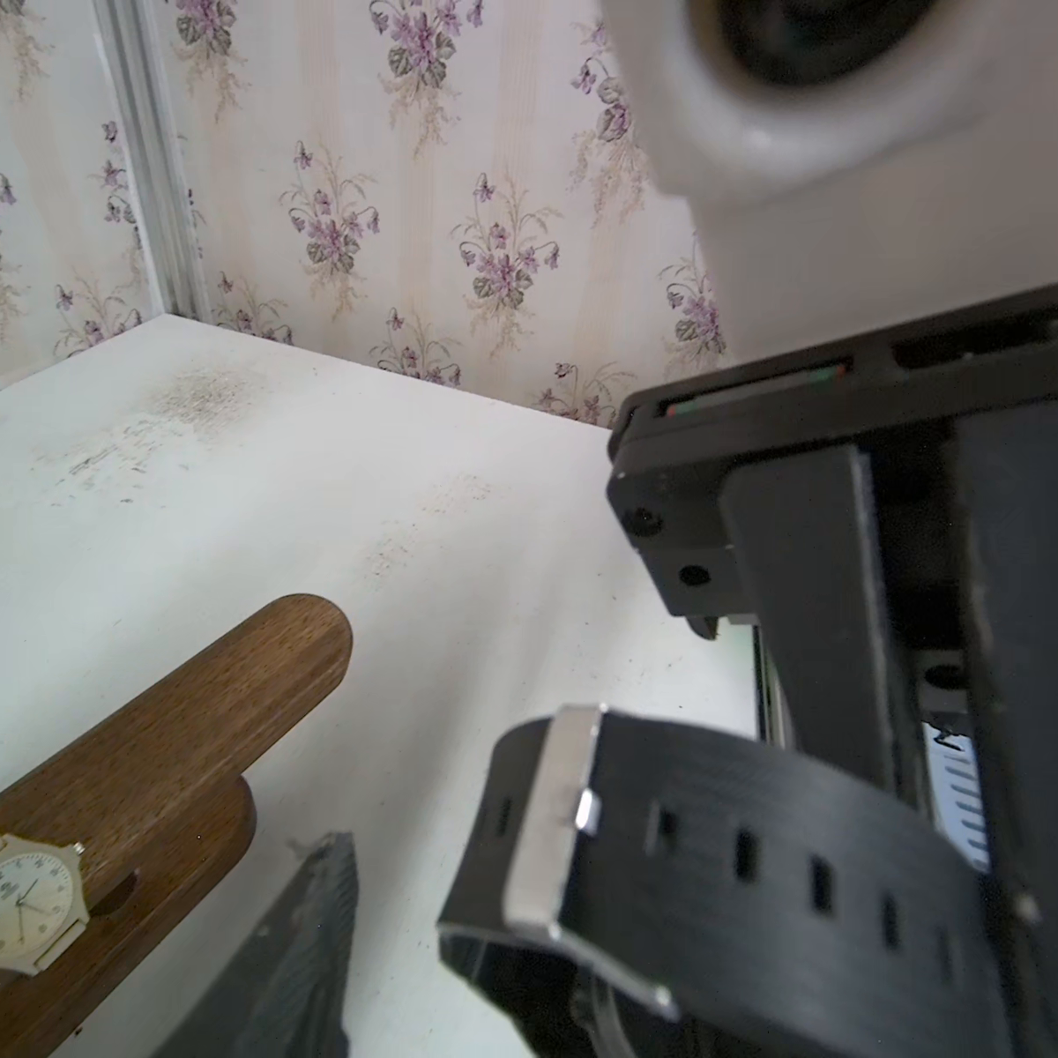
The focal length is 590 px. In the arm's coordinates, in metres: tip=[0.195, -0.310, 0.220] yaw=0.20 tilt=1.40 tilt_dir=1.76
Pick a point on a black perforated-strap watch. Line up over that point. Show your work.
Black perforated-strap watch: pixel (682, 860)
Going straight down, the gripper lands at: (511, 857)
Gap right in the picture ≈ 0.014 m
Gap up in the picture ≈ -0.018 m
Picture right, in the arm's axes = (cos(yaw), sin(yaw)) = (cos(0.20), sin(0.20)) = (0.980, 0.199)
Picture up, in the arm's axes = (-sin(yaw), cos(yaw)) = (-0.199, 0.980)
Move = gap right × picture right + gap up × picture up = 0.014 × (0.980, 0.199) + (-0.018) × (-0.199, 0.980) = (0.017, -0.015) m
Goal = tip + move = (0.195, -0.310) + (0.017, -0.015) = (0.212, -0.325) m
Distance to move = √(0.017² + (-0.015)²) = 0.023 m
Lined up before moving (within 0.02 m)? 0.023 ≥ 0.02, so no
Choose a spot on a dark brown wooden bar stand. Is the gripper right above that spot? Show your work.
Dark brown wooden bar stand: pixel (187, 733)
Going straight down, the gripper lands at: (511, 857)
Gap right in the picture ≈ -0.122 m
Gap up in the picture ≈ 0.101 m
Picture right, in the arm's axes = (cos(yaw), sin(yaw)) = (cos(0.20), sin(0.20)) = (0.980, 0.199)
Picture up, in the arm's axes = (-sin(yaw), cos(yaw)) = (-0.199, 0.980)
Move = gap right × picture right + gap up × picture up = -0.122 × (0.980, 0.199) + 0.101 × (-0.199, 0.980) = (-0.140, 0.075) m
Goal = tip + move = (0.195, -0.310) + (-0.140, 0.075) = (0.055, -0.235) m
Distance to move = √((-0.140)² + 0.075²) = 0.159 m
Lined up (within 0.02 m)? 0.159 ≥ 0.02, so no
